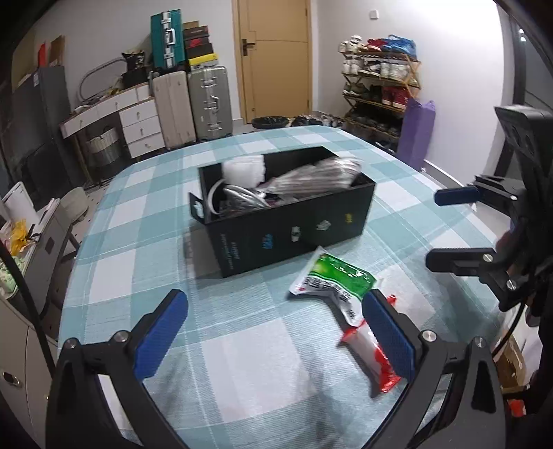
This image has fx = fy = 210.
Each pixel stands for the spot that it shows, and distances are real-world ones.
A straight line from point 130,111 to point 200,257 would be 186.4 cm long.
Comparing point 115,264 and point 130,111, the smaller distance from the camera belongs to point 115,264.
In camera coordinates, point 447,296 has a depth of 17.3 cm.
Looking at point 133,194 and point 202,320, the one further back is point 133,194.
Taking depth into account, point 379,158 and point 133,194 are 54.6 cm apart.
